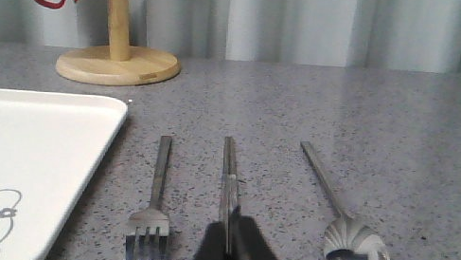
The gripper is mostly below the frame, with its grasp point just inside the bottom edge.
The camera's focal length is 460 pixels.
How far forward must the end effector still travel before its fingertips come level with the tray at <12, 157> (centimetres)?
Close to 22.3 cm.
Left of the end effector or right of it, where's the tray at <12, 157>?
From what I can see, left.
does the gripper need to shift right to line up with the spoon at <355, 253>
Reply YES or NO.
YES
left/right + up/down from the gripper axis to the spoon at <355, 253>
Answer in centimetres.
It's 6.9 cm right and 8.6 cm down in the gripper's frame.
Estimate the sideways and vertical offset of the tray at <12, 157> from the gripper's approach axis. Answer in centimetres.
In the end effector's frame, pointing the fingers straight at the tray at <12, 157> calls for a shift of 16.3 cm left and 7.4 cm down.
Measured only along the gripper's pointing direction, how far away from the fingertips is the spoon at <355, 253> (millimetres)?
Approximately 121 mm.
